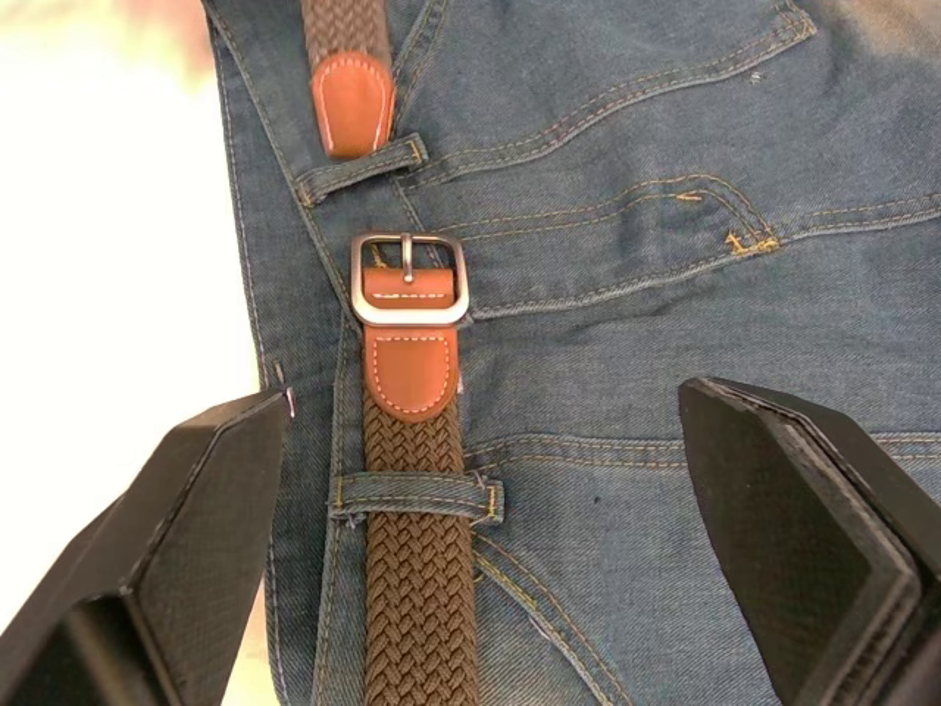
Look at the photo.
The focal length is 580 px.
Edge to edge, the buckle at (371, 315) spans 39 millimetres.
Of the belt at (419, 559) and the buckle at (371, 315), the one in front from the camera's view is the belt.
